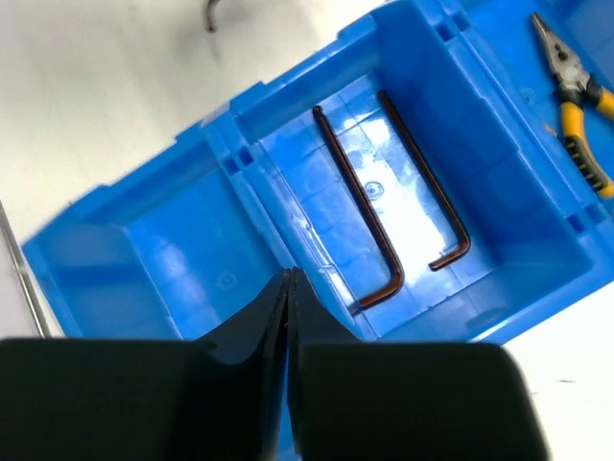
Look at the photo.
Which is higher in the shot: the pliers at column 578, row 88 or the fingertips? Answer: In the shot, the pliers at column 578, row 88 appears higher than the fingertips.
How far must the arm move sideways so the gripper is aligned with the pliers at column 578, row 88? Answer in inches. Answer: Around 8.9 in right.
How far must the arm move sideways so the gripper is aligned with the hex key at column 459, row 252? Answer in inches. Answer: Around 5.2 in right.
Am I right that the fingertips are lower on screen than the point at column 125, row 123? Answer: Yes.
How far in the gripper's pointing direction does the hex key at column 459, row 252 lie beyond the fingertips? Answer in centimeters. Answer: 10.7 cm along the approach axis.
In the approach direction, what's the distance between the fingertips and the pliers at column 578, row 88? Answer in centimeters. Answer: About 20.4 cm, forward only.
